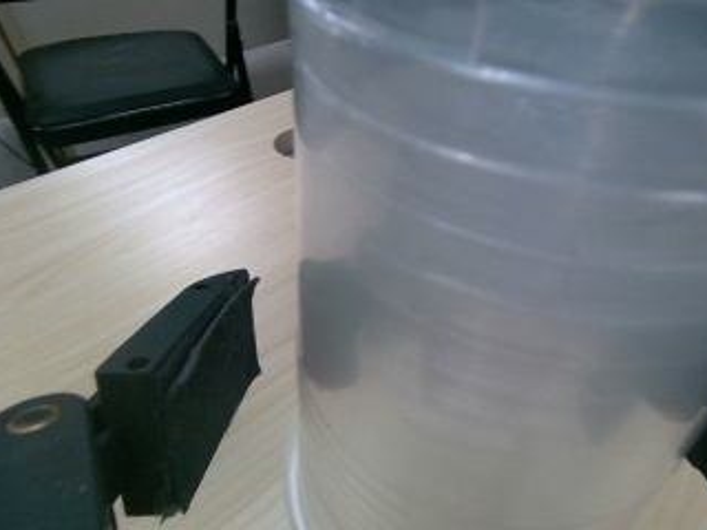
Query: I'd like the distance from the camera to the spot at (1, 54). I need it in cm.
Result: 113.1 cm.
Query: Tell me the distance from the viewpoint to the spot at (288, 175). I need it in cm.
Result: I'd estimate 34.3 cm.
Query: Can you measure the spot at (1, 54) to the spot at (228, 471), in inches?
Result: About 51.8 in.
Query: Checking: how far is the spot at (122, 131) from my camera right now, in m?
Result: About 0.932 m.
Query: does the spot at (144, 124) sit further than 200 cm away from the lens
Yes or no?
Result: No.
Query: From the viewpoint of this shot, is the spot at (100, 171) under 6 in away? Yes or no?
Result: No.
